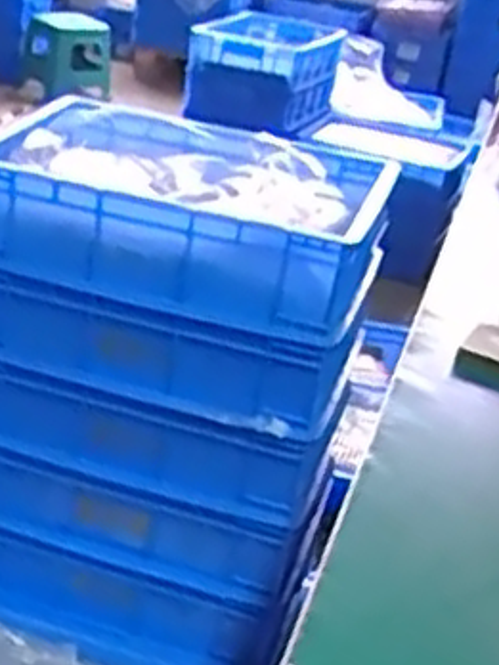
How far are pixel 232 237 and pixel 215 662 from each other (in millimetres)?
487

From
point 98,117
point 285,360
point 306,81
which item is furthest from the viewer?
point 306,81

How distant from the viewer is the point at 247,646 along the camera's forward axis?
126.1cm

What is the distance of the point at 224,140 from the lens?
4.288 feet

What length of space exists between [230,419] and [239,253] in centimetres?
16.7

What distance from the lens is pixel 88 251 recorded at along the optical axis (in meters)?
1.120

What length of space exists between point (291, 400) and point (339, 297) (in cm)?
10.9

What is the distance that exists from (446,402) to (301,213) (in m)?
0.477

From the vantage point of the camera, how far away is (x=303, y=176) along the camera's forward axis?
1.199m

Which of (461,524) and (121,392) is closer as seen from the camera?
(461,524)

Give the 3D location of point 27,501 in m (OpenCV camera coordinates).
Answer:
(-0.246, 0.189, 1.276)

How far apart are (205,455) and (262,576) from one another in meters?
0.149

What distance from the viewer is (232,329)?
111.5cm

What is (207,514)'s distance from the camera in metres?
1.210

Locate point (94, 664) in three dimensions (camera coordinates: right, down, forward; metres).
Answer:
(-0.168, 0.361, 1.253)

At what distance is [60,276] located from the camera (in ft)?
3.751

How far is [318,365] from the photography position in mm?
1112

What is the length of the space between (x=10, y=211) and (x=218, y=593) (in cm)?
46.3

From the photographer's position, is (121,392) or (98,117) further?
(98,117)

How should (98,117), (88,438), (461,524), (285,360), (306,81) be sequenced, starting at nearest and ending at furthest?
(461,524) < (285,360) < (88,438) < (98,117) < (306,81)

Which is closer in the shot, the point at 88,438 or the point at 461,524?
the point at 461,524

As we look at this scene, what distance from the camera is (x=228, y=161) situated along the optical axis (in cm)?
127.7

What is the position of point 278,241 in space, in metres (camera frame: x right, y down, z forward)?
(0.026, -0.084, 1.084)
